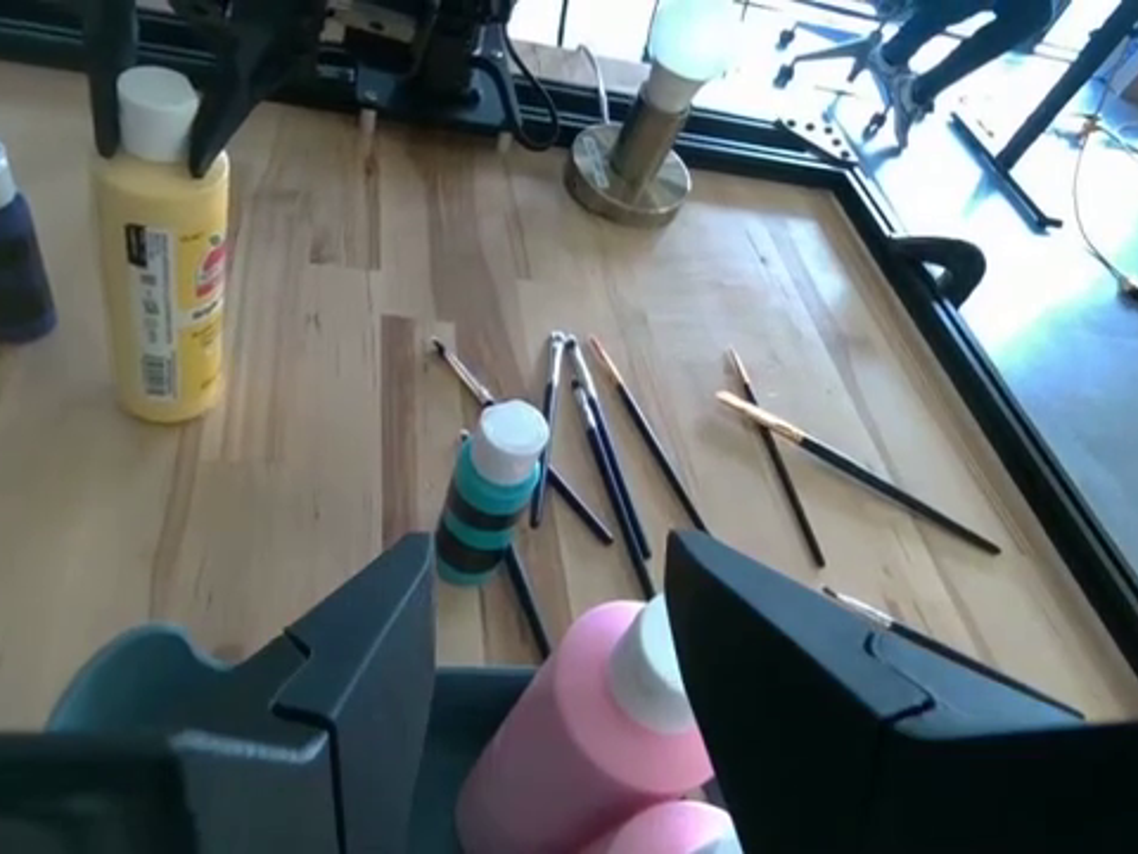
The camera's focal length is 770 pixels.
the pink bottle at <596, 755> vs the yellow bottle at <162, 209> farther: the yellow bottle
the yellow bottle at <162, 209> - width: 5 centimetres
